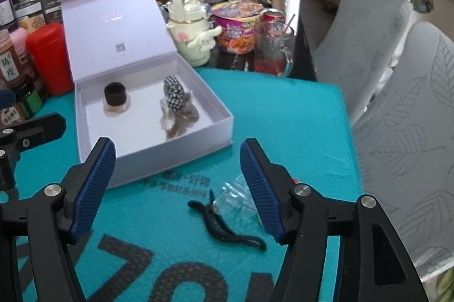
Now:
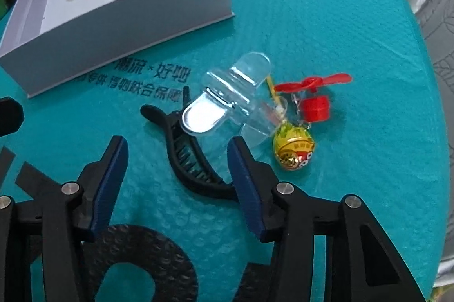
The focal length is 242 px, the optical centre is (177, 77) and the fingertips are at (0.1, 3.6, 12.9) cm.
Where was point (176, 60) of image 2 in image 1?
[201, 173]
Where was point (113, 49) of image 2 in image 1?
[161, 165]
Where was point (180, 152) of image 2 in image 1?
[213, 222]
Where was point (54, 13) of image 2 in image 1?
[97, 125]
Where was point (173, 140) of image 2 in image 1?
[208, 217]
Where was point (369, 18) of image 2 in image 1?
[319, 136]
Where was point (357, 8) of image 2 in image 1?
[312, 129]
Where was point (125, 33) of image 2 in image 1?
[170, 157]
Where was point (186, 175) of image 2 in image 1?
[216, 232]
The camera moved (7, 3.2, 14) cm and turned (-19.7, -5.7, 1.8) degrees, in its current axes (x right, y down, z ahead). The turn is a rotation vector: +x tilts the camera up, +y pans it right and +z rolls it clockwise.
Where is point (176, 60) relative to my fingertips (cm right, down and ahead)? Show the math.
In image 1: (201, 173)
Lens distortion: small
Without the rotation = (201, 173) rotated by (19.7, 5.7, -1.8) degrees = (225, 85)
Disparity in x = 225 - 176 = 49 px
Pixels from centre = 225 - 177 = 48 px
Depth = (focal length * move right - pixels from centre * move ahead) / disparity = (242 * 7 - 48 * 14) / 49 = (1694 - 672) / 49 = 1022 / 49 = 20.9 cm
Right of the camera = (x - centre x) * depth / focal length = (176 - 177) * 20.9 / 242 = -0.1 cm
Down from the camera = (y - centre y) * depth / focal length = (60 - 77) * 20.9 / 242 = -1.5 cm
Offset = (right, down, depth) - fingertips = (-0.1, -1.5, 20.9) - (0.1, 3.6, 12.9) = (-0.2, -5.1, 8.0) cm
Between the fingers? no
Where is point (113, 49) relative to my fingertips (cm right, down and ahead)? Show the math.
In image 1: (161, 165)
Lens distortion: small
Without the rotation = (161, 165) rotated by (19.7, 5.7, -1.8) degrees = (187, 78)
Disparity in x = 187 - 113 = 74 px
Pixels from centre = 187 - 177 = 10 px
Depth = (focal length * move right - pixels from centre * move ahead) / disparity = (242 * 7 - 10 * 14) / 74 = (1694 - 140) / 74 = 1554 / 74 = 21.0 cm
Right of the camera ≈ -5.7 cm
Down from the camera ≈ -2.6 cm
Offset = (right, down, depth) - fingertips = (-5.7, -2.6, 21.0) - (0.1, 3.6, 12.9) = (-5.8, -6.2, 8.1) cm
Between the fingers? no
